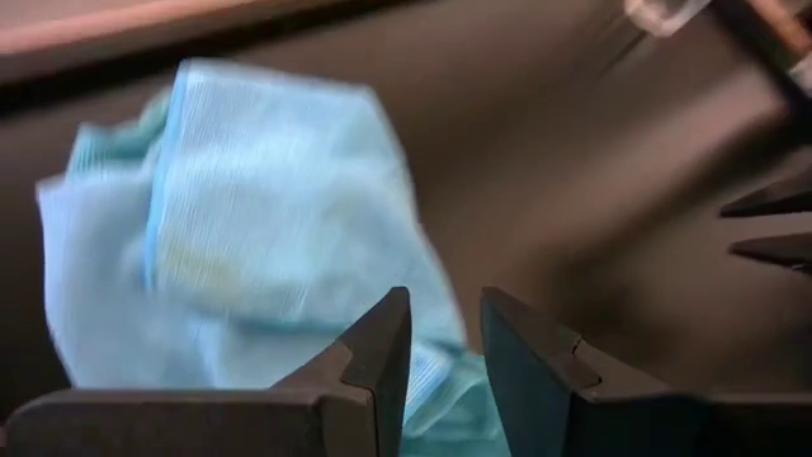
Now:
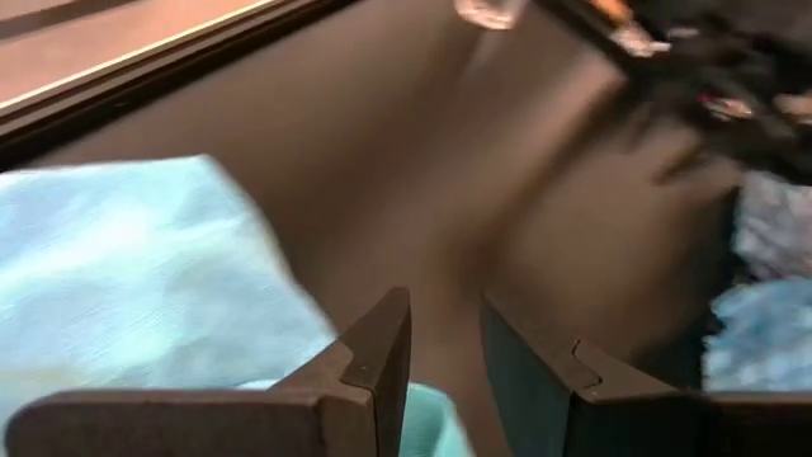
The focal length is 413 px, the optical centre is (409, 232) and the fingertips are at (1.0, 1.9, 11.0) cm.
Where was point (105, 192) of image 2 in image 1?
[282, 102]
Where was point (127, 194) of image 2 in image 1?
[298, 110]
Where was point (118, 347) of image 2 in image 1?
[274, 257]
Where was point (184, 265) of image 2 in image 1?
[338, 196]
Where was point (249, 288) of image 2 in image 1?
[390, 236]
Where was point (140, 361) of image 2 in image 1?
[291, 278]
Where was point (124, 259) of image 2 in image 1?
[288, 174]
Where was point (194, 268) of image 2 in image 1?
[346, 201]
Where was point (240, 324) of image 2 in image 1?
[377, 270]
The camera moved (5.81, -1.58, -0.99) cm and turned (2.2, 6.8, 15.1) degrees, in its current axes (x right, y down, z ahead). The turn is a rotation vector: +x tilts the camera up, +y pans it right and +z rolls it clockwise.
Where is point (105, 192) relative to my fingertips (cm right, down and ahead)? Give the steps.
Same point in image 1: (282, 102)
Lens distortion: small
With the camera's turn undone = (282, 102) rotated by (-2.2, -6.8, -15.1) degrees = (199, 159)
Disparity in x = 199 - 105 = 94 px
Pixels from centre = 199 - 409 = -210 px
Depth = (focal length · move right - pixels from centre · move ahead) / disparity = (413 · 5.81 - (-210) · (-0.99)) / 94 = (2399.53 - 207.9) / 94 = 2191.63 / 94 = 23.3 cm
Right of the camera ≈ -17.4 cm
Down from the camera ≈ -2.3 cm
Offset = (right, down, depth) - fingertips = (-17.4, -2.3, 23.3) - (1.0, 1.9, 11.0) = (-18.4, -4.2, 12.3) cm
Between the fingers? no
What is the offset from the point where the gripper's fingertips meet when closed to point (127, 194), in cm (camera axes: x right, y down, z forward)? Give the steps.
Same point in image 1: (298, 110)
Lens distortion: small
With the camera's turn undone = (298, 110) rotated by (-2.2, -6.8, -15.1) degrees = (218, 163)
Disparity in x = 218 - 127 = 91 px
Pixels from centre = 218 - 409 = -191 px
Depth = (focal length · move right - pixels from centre · move ahead) / disparity = (413 · 5.81 - (-191) · (-0.99)) / 91 = (2399.53 - 189.09) / 91 = 2210.44 / 91 = 24.3 cm
Right of the camera ≈ -16.8 cm
Down from the camera ≈ -2.2 cm
Offset = (right, down, depth) - fingertips = (-16.8, -2.2, 24.3) - (1.0, 1.9, 11.0) = (-17.8, -4.1, 13.3) cm
Between the fingers? no
